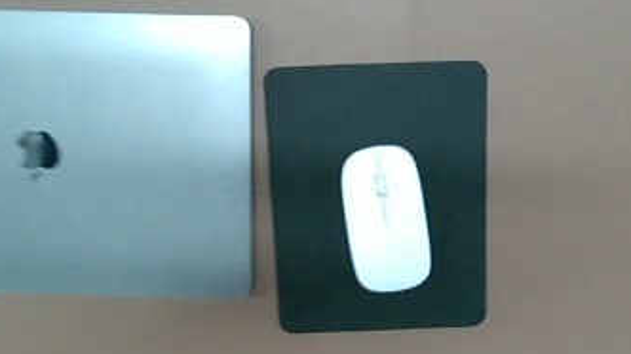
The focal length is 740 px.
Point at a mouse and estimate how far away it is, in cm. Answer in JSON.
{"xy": [382, 187], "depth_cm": 53.6}
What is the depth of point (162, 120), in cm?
53.1
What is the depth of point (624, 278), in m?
0.577
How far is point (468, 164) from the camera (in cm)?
55.5
